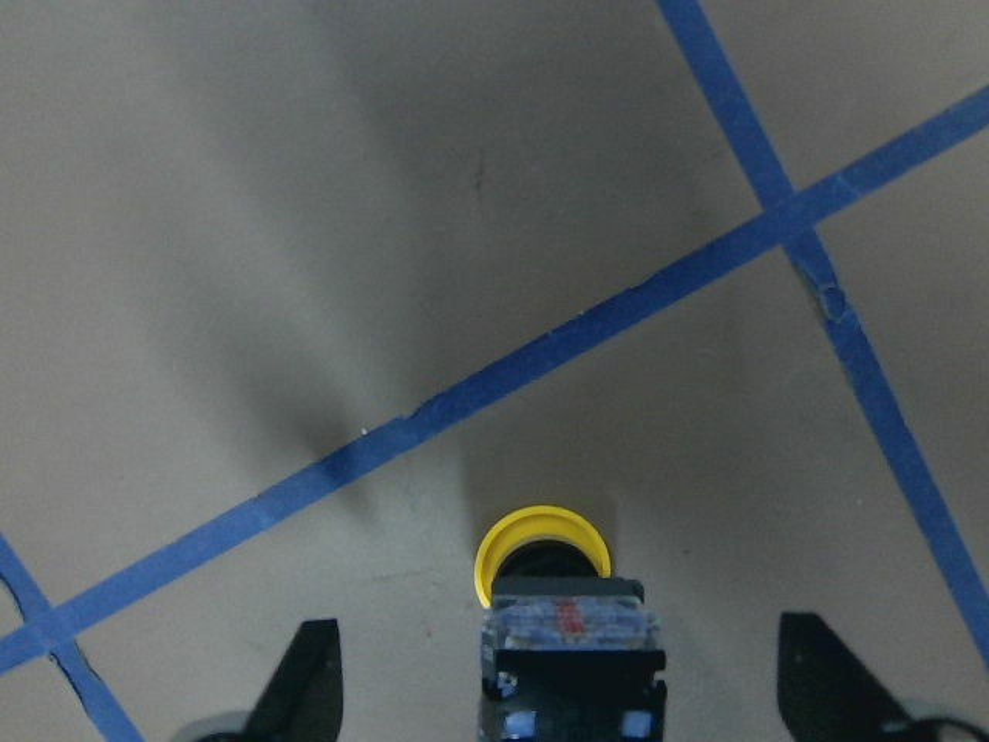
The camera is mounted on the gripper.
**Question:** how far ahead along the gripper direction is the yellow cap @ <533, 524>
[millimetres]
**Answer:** 43mm

